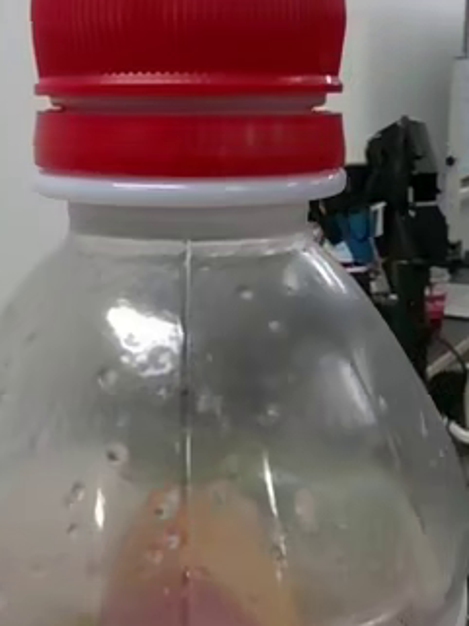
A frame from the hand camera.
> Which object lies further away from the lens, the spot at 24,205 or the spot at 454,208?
the spot at 454,208
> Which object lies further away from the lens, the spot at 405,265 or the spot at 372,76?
the spot at 372,76
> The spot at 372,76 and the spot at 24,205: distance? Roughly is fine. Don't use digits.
one hundred eighty-three centimetres
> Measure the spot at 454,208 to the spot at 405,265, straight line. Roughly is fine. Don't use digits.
two hundred fifty-five centimetres
